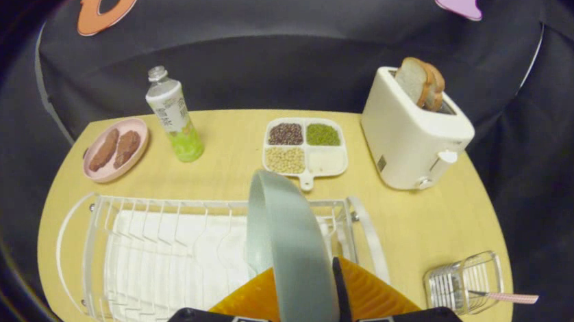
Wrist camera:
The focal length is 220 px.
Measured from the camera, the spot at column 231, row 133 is 0.505 meters away.
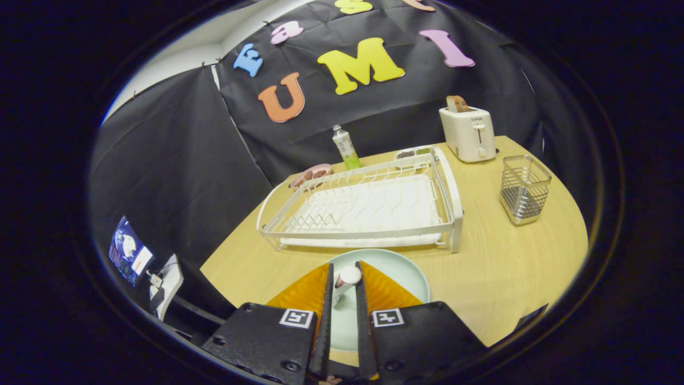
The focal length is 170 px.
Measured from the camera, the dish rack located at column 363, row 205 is 0.435 meters away.
